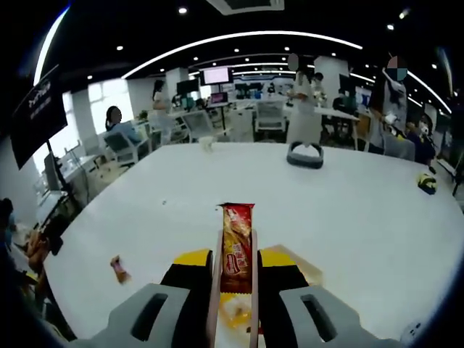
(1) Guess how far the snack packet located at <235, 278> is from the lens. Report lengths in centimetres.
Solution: 9.1
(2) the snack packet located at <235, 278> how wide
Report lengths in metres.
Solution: 0.022
